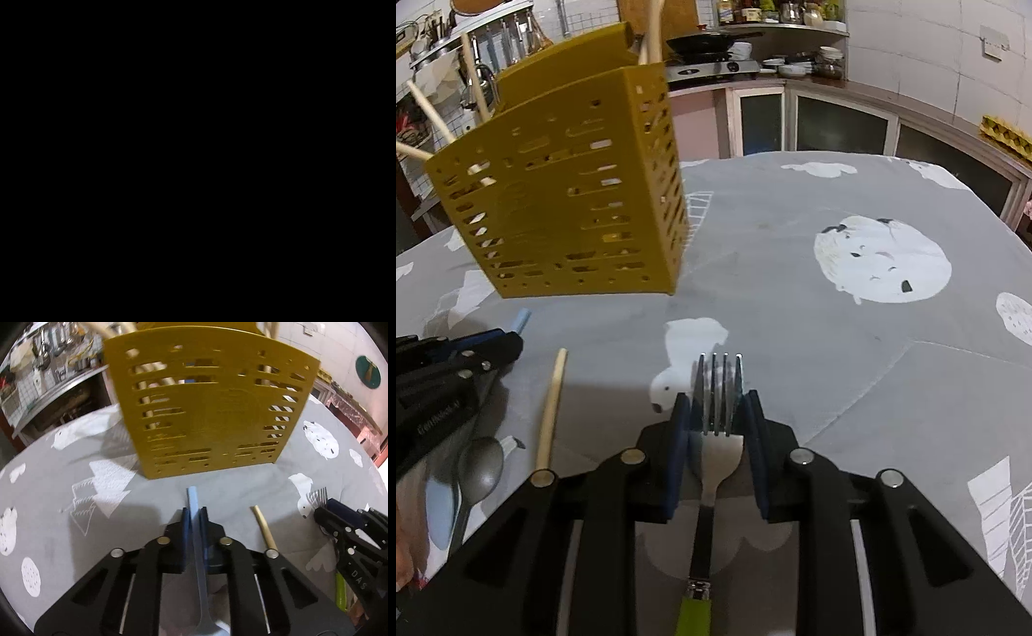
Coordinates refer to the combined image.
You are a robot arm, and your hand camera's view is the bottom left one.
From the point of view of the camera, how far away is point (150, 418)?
0.09 metres

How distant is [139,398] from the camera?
7.8 cm

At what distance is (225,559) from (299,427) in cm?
25.0

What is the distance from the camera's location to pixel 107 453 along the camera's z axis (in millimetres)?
161

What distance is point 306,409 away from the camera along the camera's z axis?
9.91 inches

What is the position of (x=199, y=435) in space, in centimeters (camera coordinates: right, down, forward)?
(0.4, -3.1, 11.2)

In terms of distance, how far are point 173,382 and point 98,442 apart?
0.507 feet

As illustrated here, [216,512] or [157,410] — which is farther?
[216,512]

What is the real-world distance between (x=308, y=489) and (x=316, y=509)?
0.03m

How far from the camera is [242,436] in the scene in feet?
0.39

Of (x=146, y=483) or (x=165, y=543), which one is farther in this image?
(x=146, y=483)

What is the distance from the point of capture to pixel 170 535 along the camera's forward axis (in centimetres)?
8.6

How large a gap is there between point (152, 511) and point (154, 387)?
10.0 centimetres

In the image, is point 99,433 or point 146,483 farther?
point 99,433

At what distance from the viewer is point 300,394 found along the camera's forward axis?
8.7 centimetres

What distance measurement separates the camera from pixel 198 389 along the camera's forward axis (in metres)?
0.08

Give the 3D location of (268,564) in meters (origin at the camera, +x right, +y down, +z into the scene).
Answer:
(0.037, 0.044, 0.057)

